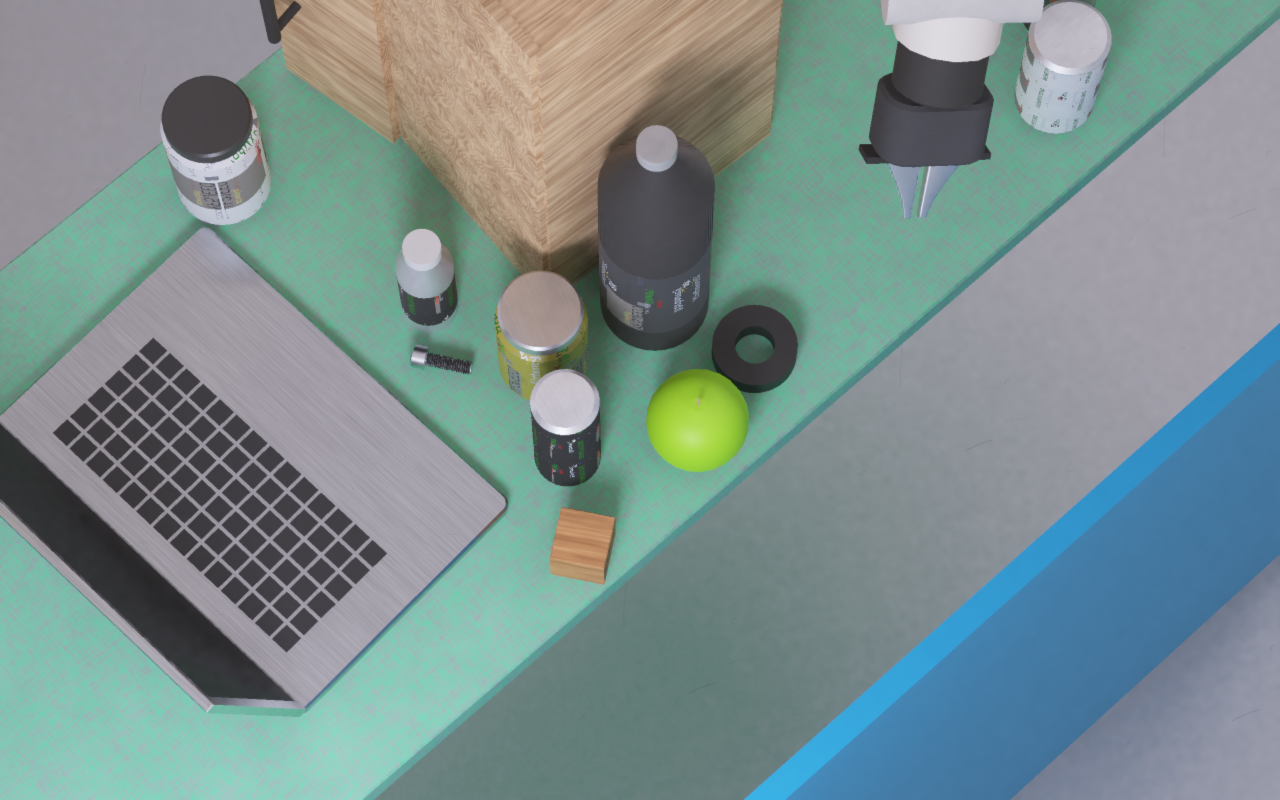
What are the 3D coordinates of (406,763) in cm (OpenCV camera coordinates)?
(-18.1, 28.1, 278.9)

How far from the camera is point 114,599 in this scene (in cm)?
262.8

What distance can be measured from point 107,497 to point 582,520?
0.377 meters

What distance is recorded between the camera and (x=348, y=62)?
2860mm

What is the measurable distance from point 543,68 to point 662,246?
237mm

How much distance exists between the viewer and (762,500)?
3.771 m

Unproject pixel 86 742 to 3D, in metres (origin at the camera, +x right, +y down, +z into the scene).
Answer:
(-0.428, 0.265, 2.788)

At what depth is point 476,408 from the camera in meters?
2.881

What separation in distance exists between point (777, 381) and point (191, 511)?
1.559 ft

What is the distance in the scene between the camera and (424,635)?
2.817m

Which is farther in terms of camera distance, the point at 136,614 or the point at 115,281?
the point at 115,281

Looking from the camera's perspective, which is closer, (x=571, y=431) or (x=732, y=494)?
(x=571, y=431)

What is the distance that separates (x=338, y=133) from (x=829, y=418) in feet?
3.220

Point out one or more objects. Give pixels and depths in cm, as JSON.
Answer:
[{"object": "can", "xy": [566, 427], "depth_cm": 273.3}, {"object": "bolt", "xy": [438, 361], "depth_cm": 288.0}]

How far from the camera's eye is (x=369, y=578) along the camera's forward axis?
282.0cm

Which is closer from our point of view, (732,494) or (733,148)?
(733,148)

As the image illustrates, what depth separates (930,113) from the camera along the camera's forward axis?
268.7 cm

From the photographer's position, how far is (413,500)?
284.2 cm
